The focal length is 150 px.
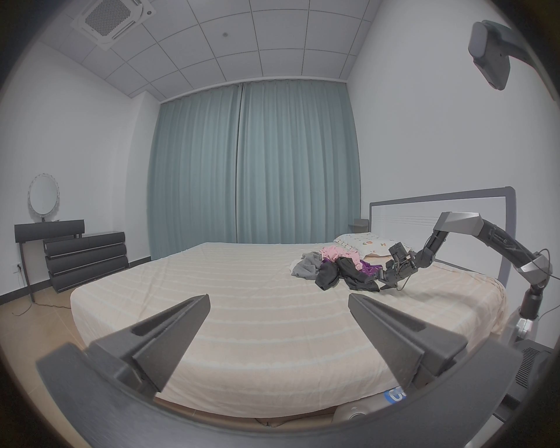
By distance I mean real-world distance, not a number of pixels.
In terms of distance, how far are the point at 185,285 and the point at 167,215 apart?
1.985 meters

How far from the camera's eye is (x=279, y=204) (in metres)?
1.962

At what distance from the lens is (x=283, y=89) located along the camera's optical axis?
185.3 cm

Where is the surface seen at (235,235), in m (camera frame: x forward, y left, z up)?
(2.005, 0.592, -0.157)

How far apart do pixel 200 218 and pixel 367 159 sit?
7.807ft

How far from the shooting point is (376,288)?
0.543 metres

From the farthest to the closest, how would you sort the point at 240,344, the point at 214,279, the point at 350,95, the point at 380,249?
the point at 350,95, the point at 380,249, the point at 214,279, the point at 240,344

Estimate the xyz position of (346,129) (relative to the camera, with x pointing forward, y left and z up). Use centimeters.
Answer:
(185.9, -96.7, 137.2)

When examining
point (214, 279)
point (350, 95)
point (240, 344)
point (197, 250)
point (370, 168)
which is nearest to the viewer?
point (240, 344)

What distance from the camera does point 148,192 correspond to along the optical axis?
2.003 m

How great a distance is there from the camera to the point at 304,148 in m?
1.907

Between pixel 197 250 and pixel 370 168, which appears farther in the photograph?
pixel 370 168

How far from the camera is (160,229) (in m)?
2.054

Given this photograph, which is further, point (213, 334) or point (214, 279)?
point (214, 279)

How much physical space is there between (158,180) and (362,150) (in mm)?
3101

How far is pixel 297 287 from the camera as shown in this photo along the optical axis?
633mm

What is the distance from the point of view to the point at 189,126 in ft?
6.341

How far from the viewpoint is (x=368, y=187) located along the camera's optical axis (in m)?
1.701

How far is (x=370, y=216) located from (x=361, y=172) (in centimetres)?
66.3

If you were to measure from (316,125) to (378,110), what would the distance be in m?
0.871

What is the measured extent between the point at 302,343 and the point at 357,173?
2141mm

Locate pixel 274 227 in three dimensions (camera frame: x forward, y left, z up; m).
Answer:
(1.982, 0.072, -0.041)

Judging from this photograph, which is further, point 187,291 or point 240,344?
point 187,291
